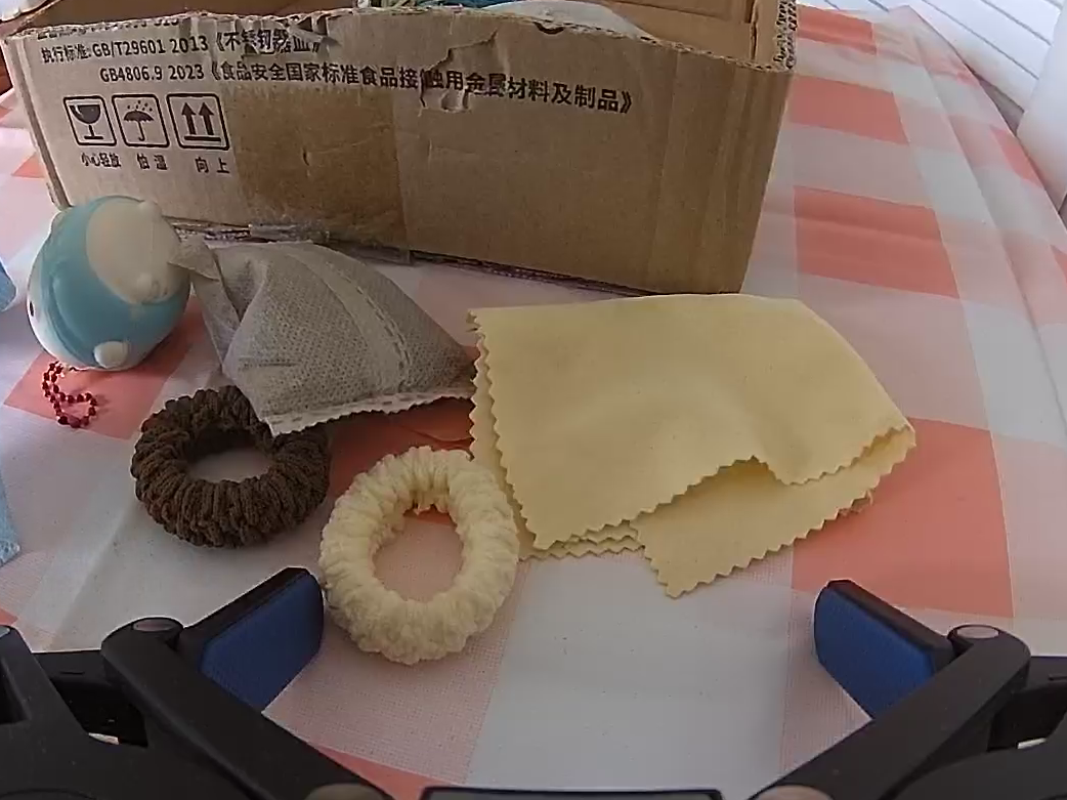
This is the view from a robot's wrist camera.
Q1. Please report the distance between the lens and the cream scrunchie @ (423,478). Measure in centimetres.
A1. 16.1 cm

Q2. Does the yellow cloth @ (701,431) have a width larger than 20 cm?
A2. no

